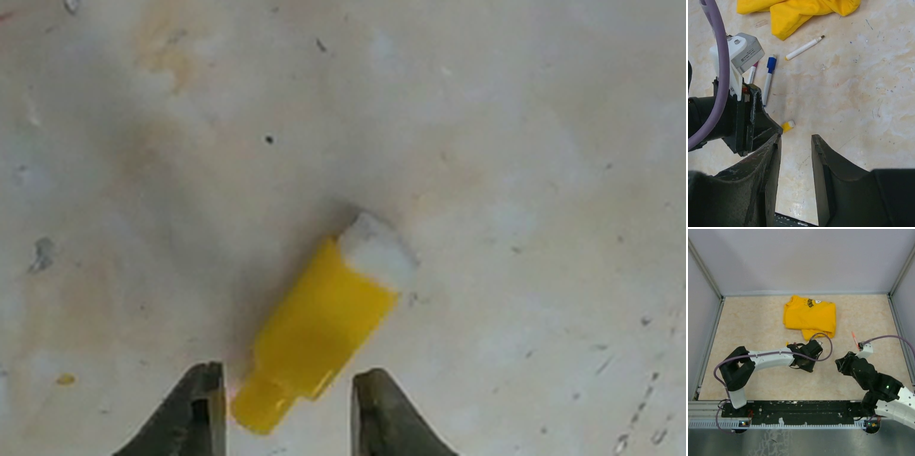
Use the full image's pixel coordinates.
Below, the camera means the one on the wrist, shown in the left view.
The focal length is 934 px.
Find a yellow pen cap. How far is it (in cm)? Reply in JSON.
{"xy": [322, 326], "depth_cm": 15.2}
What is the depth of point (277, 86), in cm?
14.4
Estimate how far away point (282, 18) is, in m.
0.139
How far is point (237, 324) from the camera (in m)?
0.162
